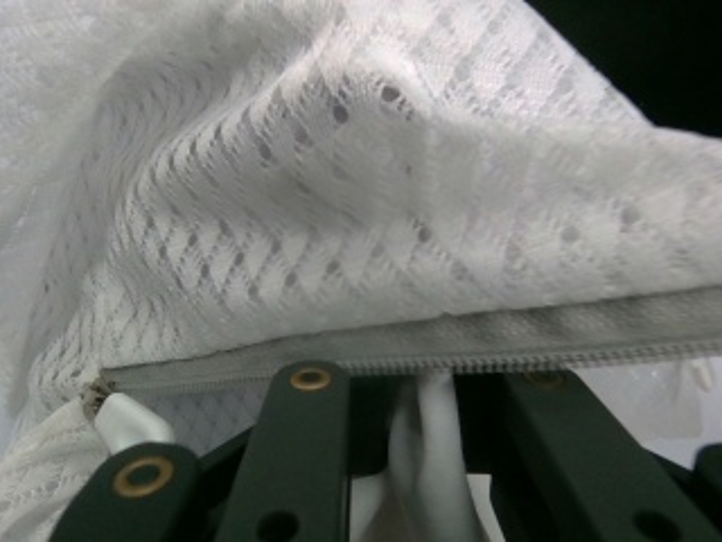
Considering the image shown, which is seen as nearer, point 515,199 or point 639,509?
point 639,509

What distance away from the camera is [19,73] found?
16.1 centimetres

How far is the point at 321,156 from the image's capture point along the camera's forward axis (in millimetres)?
82

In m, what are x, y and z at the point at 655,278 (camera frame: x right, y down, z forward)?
(0.040, 0.001, 0.066)

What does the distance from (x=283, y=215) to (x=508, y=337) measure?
4.4cm

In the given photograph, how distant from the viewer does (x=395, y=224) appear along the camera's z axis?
0.082 meters

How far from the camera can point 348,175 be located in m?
0.082

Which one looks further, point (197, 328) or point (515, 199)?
point (197, 328)

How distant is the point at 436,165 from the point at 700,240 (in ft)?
0.122

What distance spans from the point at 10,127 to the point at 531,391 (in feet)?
0.603

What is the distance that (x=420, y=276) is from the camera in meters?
0.077

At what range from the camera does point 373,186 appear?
0.266 ft

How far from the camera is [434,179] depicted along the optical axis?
7.9 centimetres

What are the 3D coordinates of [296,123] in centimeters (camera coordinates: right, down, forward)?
(-1.1, -2.5, 8.2)

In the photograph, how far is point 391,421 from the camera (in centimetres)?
8.3

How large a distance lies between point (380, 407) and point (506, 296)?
2.8 cm
